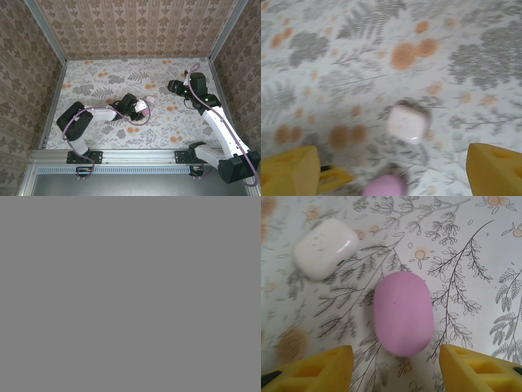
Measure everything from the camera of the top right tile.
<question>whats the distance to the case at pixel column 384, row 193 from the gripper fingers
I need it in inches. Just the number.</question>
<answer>9.9</answer>
